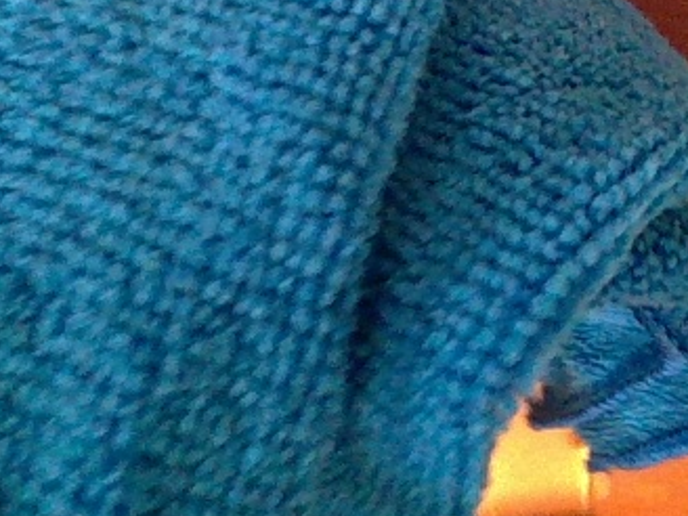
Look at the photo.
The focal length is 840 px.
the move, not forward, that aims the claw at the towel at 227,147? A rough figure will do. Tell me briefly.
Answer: That's 2 cm left and 4 cm up.
